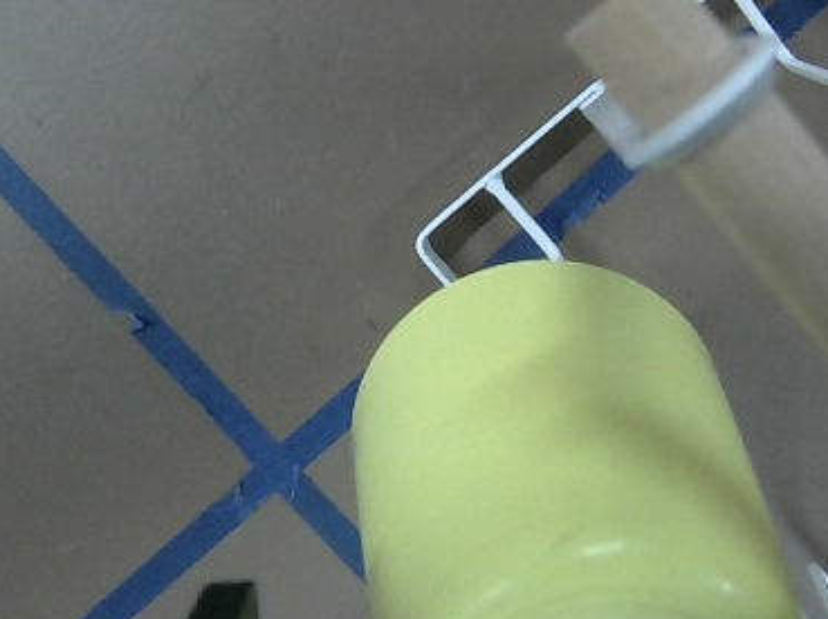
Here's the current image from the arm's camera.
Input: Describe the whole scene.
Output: A large pale yellow rounded object fills the lower right, with a white frame-like piece just above it and a light wooden rod at the upper right. Beneath them is a brownish-grey surface with strips of blue tape that cross at the lower left. A small part of something dark shows at the bottom edge.
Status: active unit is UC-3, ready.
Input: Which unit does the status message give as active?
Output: The active unit is UC-3.
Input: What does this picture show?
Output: It shows a pale yellow rounded object, a wooden rod and a white frame-like piece above a brownish-grey surface marked with blue tape.
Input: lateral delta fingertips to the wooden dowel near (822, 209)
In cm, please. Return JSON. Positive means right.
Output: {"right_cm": 2.5}
